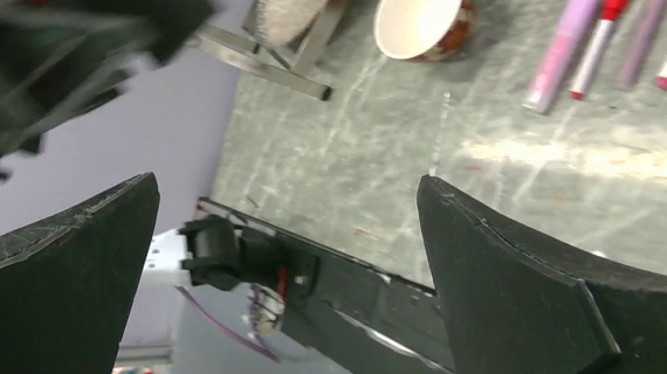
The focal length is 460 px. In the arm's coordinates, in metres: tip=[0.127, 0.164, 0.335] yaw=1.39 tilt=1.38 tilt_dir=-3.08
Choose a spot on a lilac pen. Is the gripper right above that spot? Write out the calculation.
Lilac pen: at (582, 8)
Where the gripper would land: (646, 259)
Error right in the image: about 0.006 m (as if seen from straight overhead; perspective puts the point's pixel left of the landing spot)
Error up in the image: about 0.216 m
Image right, in the arm's axes = (cos(yaw), sin(yaw)) = (cos(1.39), sin(1.39)) = (0.180, 0.984)
Image up, in the arm's axes = (-sin(yaw), cos(yaw)) = (-0.984, 0.180)
Move = error right * image right + error up * image up = 0.006 * (0.180, 0.984) + 0.216 * (-0.984, 0.180) = (-0.211, 0.045) m
Goal = tip + move = (0.127, 0.164) + (-0.211, 0.045) = (-0.084, 0.209) m
Length of the move = sqrt((-0.211)^2 + 0.045^2) = 0.216 m
Lined up (within 0.02 m)? 0.216 >= 0.02, so no
